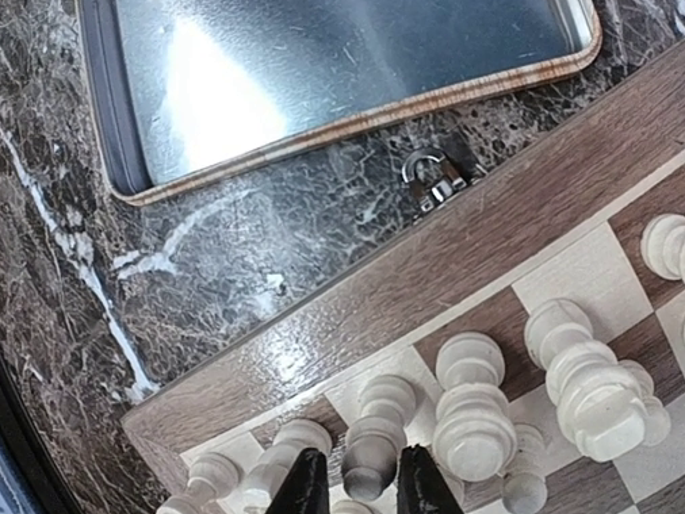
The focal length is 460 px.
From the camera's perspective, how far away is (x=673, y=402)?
108mm

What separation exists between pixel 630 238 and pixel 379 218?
75mm

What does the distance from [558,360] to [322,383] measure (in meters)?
0.069

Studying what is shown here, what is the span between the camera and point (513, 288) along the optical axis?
0.374ft

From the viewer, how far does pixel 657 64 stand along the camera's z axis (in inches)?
3.73

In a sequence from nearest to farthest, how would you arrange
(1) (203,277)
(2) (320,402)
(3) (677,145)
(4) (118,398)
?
(3) (677,145), (2) (320,402), (1) (203,277), (4) (118,398)

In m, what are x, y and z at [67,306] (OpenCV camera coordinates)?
(-0.124, 0.023, 0.183)

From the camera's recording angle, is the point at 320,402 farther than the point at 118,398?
No

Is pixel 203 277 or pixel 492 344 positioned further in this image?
pixel 203 277

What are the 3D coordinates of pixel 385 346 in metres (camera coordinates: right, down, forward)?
(0.012, 0.025, 0.125)

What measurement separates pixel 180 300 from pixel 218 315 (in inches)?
0.65

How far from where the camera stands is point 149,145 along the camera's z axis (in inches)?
6.26

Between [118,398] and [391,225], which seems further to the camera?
[118,398]

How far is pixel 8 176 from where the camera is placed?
0.595 feet

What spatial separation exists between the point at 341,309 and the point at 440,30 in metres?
0.088

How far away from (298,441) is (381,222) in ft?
0.232

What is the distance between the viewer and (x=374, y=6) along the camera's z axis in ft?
0.432

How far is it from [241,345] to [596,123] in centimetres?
11.7

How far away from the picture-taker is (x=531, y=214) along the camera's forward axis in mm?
110

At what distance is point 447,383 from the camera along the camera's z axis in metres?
0.110

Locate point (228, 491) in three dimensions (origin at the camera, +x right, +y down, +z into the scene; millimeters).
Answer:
(-39, 80, 141)

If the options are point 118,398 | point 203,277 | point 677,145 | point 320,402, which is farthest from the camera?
point 118,398

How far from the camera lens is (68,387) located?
19.3 cm
